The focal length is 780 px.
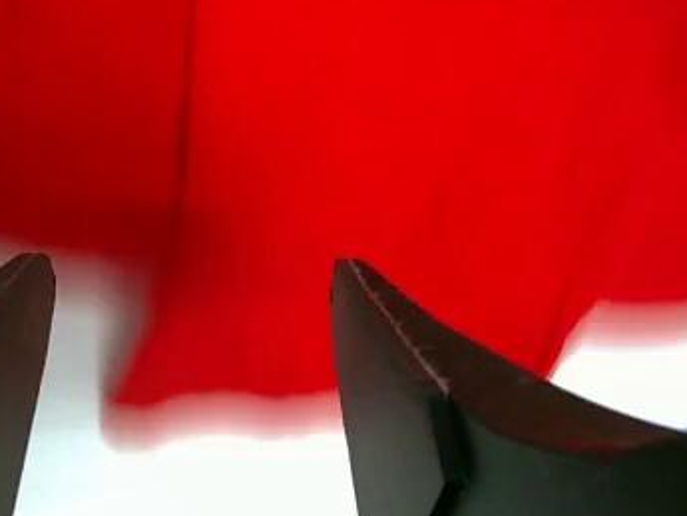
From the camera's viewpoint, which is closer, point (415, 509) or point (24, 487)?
point (415, 509)

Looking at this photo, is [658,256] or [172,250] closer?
[172,250]

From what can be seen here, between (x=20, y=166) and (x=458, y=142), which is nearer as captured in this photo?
(x=20, y=166)

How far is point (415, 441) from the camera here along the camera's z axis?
0.090 m

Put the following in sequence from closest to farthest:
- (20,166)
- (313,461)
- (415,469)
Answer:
(415,469) < (20,166) < (313,461)

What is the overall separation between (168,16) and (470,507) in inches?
6.19

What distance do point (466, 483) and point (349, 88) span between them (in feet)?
0.551

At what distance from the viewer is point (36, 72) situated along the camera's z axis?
0.609 ft

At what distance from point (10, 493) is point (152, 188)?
0.364ft

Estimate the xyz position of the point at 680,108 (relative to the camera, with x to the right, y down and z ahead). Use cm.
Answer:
(11.4, -5.2, 28.6)

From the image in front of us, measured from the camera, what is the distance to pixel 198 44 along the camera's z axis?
0.655 ft

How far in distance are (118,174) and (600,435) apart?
0.535ft

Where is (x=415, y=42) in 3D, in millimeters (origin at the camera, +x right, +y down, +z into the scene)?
(20, -63, 228)

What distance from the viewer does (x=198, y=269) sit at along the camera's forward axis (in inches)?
9.16

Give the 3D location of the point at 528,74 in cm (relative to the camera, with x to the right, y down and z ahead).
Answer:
(5.7, -5.7, 25.1)

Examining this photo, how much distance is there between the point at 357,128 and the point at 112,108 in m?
0.073

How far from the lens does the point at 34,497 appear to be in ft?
0.810

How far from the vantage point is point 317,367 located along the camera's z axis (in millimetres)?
268

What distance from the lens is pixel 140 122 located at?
203 mm

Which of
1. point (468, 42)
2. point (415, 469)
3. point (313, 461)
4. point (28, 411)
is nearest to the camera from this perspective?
point (415, 469)

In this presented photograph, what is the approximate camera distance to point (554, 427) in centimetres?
7.7

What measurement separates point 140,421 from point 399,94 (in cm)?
13.1

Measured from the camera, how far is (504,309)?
0.289 m
